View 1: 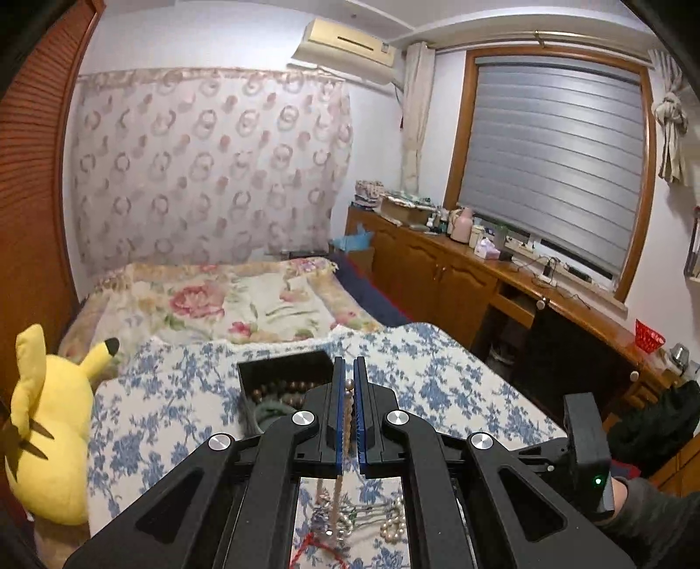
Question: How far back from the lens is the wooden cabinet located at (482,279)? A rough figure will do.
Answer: 1.4 m.

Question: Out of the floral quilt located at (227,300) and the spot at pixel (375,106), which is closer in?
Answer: The floral quilt located at (227,300).

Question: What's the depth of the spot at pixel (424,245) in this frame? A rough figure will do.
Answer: 1.7 m.

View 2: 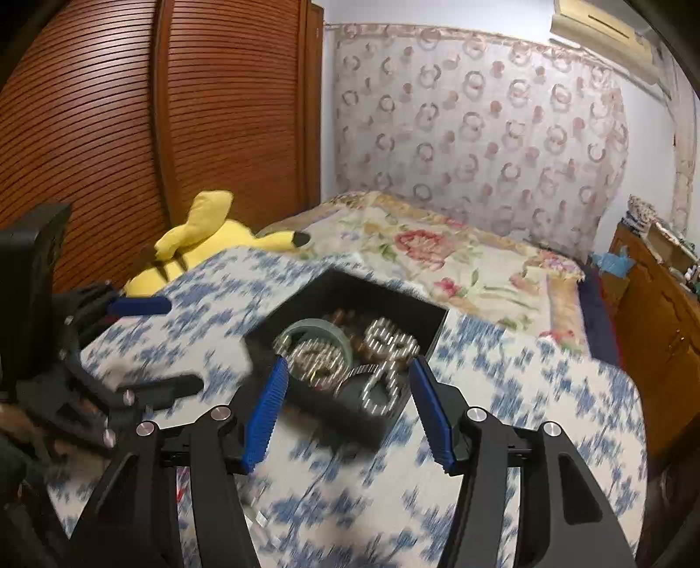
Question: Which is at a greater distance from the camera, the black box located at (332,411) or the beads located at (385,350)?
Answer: The beads.

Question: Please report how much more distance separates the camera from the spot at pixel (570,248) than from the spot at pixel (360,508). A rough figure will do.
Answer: 1.3 m.

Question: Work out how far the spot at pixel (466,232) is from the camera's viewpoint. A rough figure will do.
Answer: 1.2 m.

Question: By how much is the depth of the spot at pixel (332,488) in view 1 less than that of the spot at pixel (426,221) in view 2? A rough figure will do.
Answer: 1.0 m.

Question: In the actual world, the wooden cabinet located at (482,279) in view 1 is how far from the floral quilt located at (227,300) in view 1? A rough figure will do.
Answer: 1.3 m.

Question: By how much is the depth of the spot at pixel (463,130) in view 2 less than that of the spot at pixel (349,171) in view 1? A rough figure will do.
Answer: 0.7 m.

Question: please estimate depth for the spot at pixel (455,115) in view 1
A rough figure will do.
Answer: 1.7 m.

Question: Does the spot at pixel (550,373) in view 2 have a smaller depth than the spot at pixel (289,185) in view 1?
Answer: Yep.

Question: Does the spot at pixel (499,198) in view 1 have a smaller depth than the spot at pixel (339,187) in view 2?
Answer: Yep.

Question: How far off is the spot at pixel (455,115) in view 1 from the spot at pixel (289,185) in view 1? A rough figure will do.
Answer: 1.5 m.

